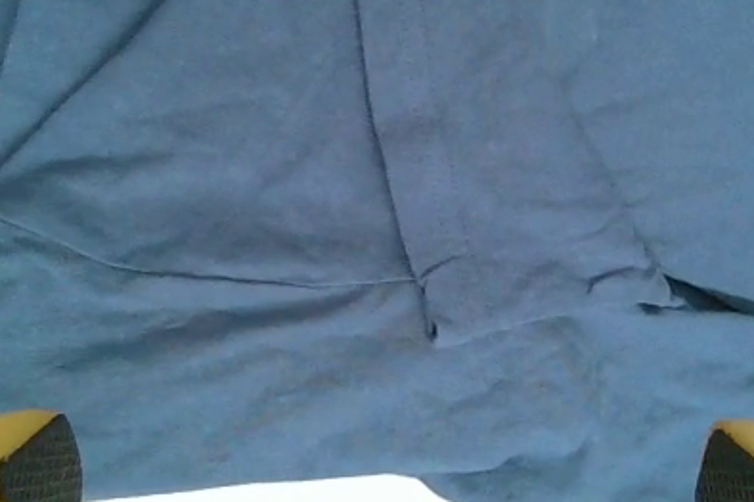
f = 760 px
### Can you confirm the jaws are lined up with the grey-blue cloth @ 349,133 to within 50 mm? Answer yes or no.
yes

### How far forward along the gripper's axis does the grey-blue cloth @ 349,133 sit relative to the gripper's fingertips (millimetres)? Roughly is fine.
Close to 145 mm.

